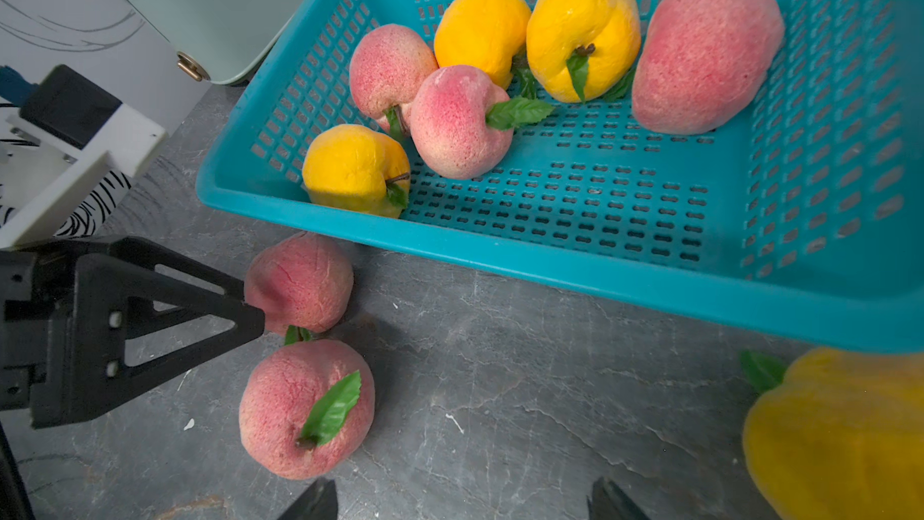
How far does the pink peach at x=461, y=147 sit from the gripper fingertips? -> About 18.3 cm from the pink peach at x=461, y=147.
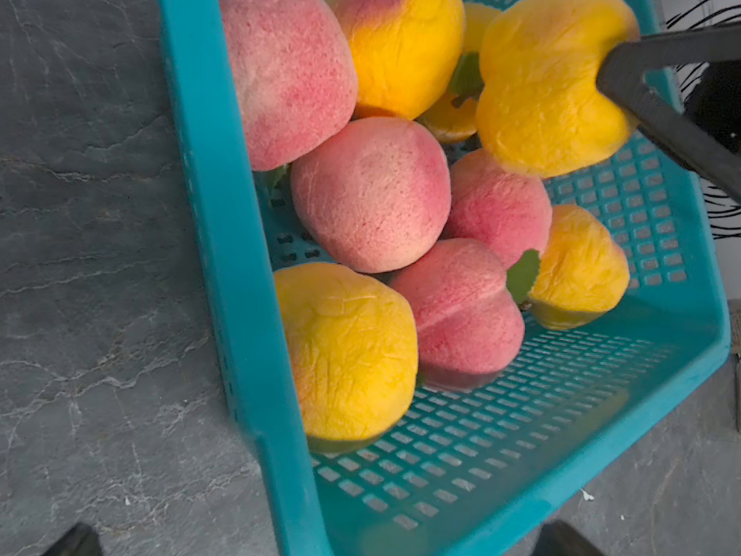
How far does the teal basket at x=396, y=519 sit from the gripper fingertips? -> About 7.6 cm from the teal basket at x=396, y=519.
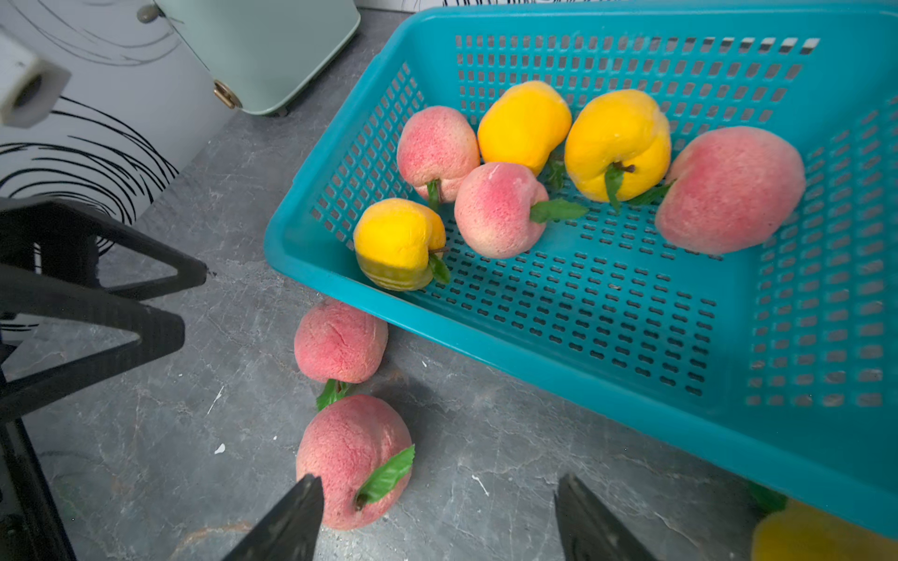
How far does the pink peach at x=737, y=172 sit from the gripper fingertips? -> About 23.2 cm from the pink peach at x=737, y=172.
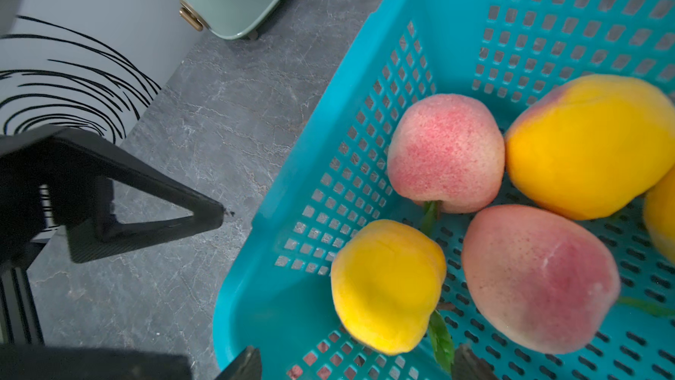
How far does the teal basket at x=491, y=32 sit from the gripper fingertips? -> About 19.3 cm from the teal basket at x=491, y=32.
